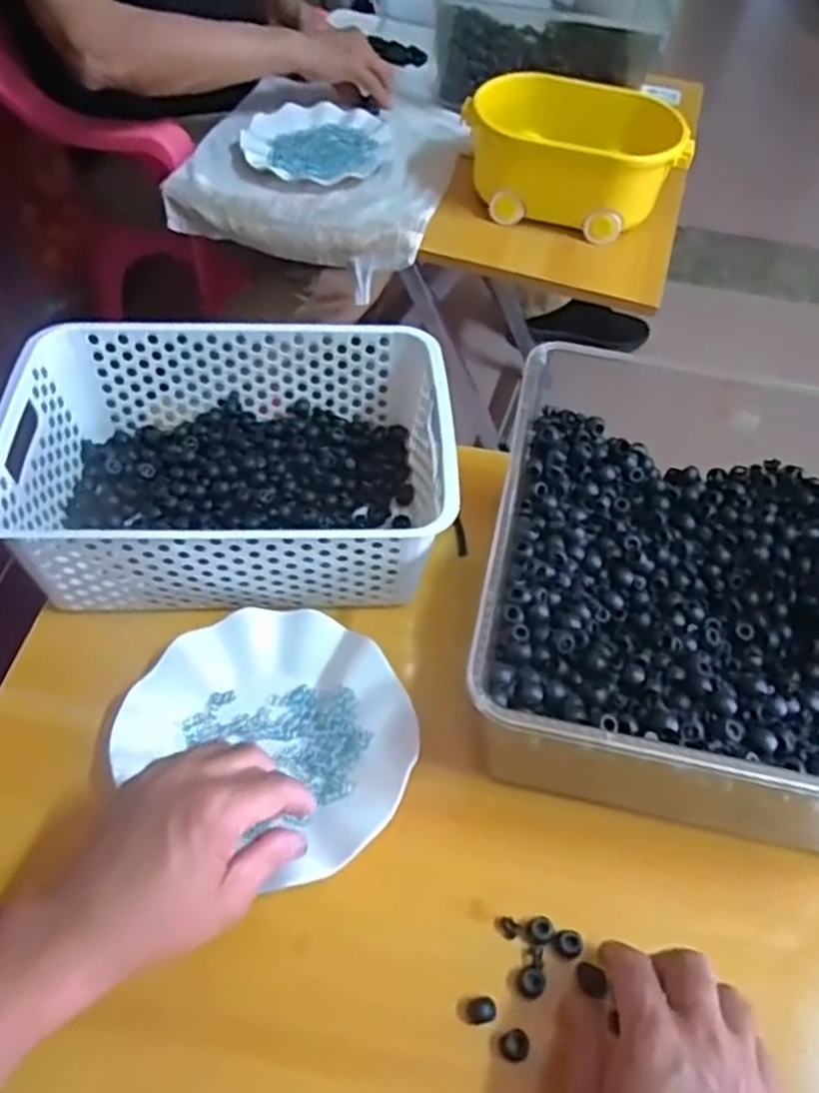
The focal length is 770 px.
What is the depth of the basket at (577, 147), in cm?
89.9
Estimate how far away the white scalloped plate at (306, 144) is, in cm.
96.0
